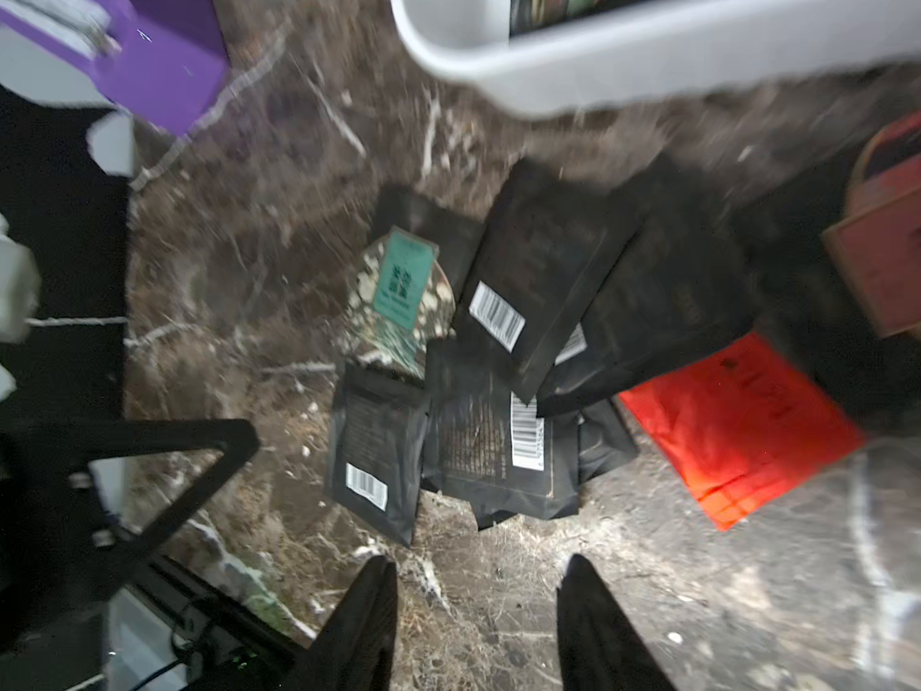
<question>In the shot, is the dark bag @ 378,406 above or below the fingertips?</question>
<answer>Above</answer>
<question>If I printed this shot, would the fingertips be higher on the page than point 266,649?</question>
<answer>Yes</answer>
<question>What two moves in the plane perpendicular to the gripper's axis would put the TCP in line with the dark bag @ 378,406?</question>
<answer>Left 5.8 cm, down 5.7 cm</answer>
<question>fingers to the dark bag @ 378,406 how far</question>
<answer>Approx. 16.1 cm</answer>
